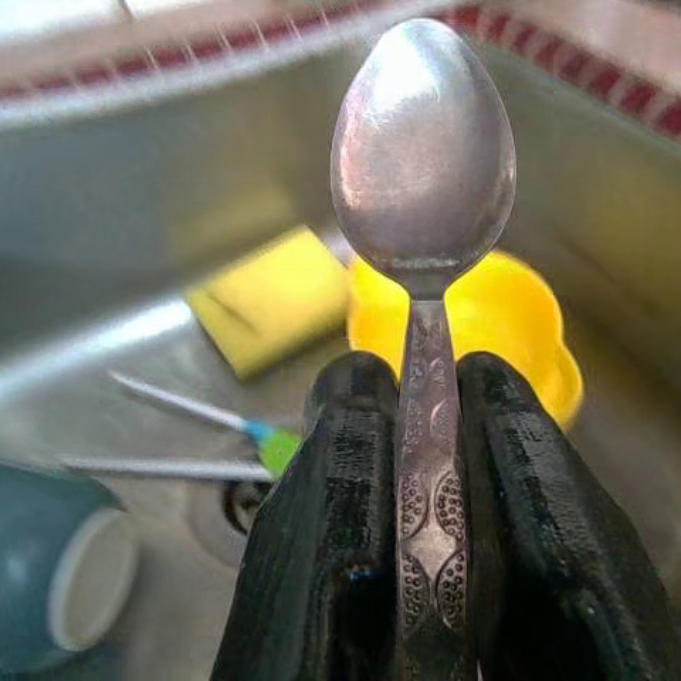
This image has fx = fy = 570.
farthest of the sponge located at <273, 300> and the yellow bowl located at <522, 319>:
The sponge.
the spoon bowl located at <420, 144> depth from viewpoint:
0.113 meters.
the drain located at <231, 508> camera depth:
0.292 meters.
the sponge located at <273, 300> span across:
0.089 meters.
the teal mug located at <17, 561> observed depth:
0.208 meters.
